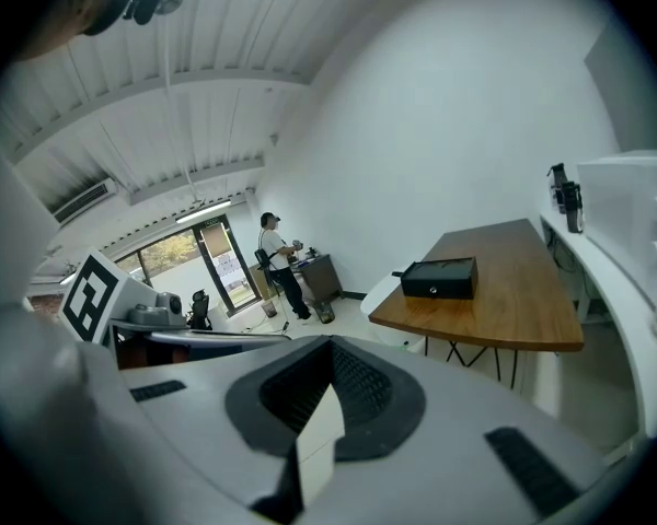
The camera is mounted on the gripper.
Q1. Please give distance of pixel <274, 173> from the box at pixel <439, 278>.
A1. 297 cm

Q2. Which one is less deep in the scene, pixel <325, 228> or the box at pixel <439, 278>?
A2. the box at pixel <439, 278>

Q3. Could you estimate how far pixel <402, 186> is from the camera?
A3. 118 cm

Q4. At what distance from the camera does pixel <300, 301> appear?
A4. 223 cm

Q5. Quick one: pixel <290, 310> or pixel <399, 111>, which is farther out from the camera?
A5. pixel <290, 310>

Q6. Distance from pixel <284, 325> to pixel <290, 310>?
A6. 53 cm

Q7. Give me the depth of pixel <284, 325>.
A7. 238 cm

